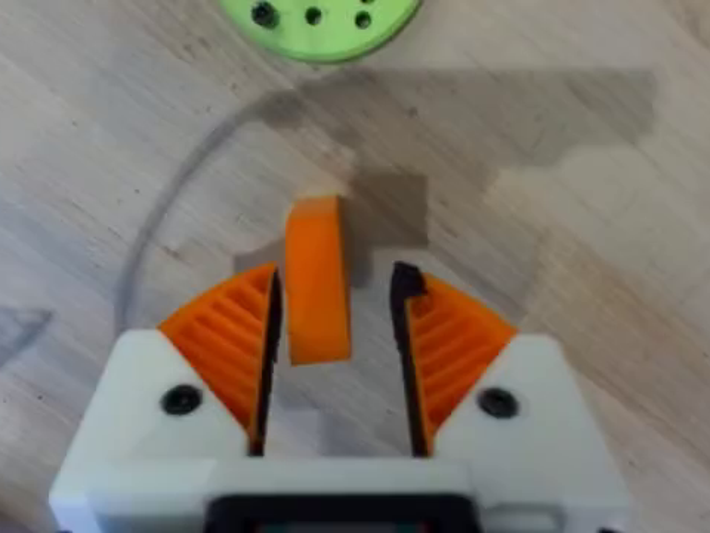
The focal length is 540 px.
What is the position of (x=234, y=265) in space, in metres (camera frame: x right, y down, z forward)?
(-0.057, 0.000, 0.251)

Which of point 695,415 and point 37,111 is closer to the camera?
point 37,111

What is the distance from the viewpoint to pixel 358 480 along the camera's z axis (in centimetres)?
11.2

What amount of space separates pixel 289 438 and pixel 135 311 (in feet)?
0.329

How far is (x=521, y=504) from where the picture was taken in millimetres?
118

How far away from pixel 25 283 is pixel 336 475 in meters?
0.210

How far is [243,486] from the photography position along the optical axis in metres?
0.110

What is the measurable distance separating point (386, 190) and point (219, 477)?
0.158 metres

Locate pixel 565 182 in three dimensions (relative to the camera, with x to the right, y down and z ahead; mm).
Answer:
(93, -37, 244)

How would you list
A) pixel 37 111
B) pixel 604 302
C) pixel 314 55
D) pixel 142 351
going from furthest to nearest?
pixel 604 302, pixel 37 111, pixel 314 55, pixel 142 351

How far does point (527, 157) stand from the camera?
0.241 meters

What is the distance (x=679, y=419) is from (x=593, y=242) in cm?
10.6

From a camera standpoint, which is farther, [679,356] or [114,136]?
[679,356]

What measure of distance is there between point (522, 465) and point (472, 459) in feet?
0.037

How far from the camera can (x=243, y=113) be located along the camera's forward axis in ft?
0.762

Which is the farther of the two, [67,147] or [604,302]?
[604,302]

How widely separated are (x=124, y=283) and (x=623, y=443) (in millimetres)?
260

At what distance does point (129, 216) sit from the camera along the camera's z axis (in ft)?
0.799

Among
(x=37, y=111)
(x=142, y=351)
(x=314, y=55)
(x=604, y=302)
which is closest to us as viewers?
(x=142, y=351)

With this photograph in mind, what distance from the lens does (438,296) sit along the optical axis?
0.588 ft

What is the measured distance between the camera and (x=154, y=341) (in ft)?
0.511

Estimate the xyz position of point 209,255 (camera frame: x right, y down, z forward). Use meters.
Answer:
(-0.068, -0.005, 0.250)

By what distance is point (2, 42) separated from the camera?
8.71 inches
